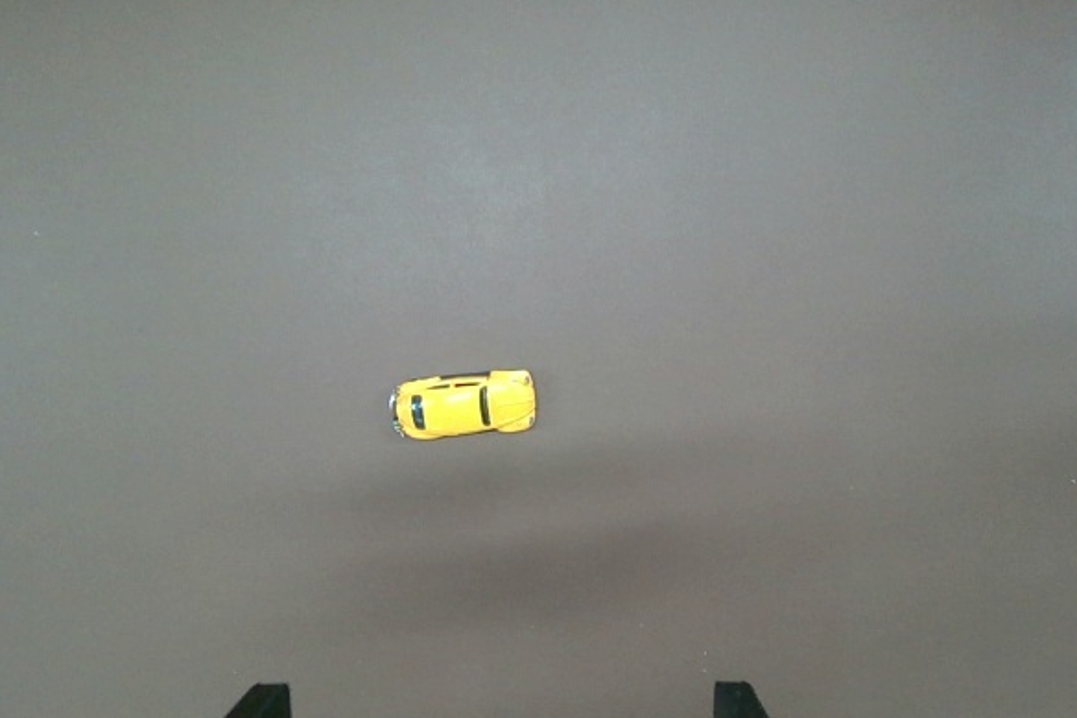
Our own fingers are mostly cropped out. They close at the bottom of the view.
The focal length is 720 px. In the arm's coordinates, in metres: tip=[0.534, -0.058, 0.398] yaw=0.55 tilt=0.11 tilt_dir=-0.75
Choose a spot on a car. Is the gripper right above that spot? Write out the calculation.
Car: at (460, 405)
Going straight down, the gripper lands at: (521, 408)
Error right in the image ≈ -0.045 m
Error up in the image ≈ 0.005 m
Image right, in the arm's axes = (cos(yaw), sin(yaw)) = (cos(0.55), sin(0.55)) = (0.853, 0.523)
Image up, in the arm's axes = (-sin(yaw), cos(yaw)) = (-0.523, 0.853)
Move = error right * image right + error up * image up = -0.045 * (0.853, 0.523) + 0.005 * (-0.523, 0.853) = (-0.041, -0.019) m
Goal = tip + move = (0.534, -0.058) + (-0.041, -0.019) = (0.493, -0.077) m
Distance to move = sqrt((-0.041)^2 + (-0.019)^2) = 0.045 m
Lined up (within 0.02 m)? 0.045 >= 0.02, so no
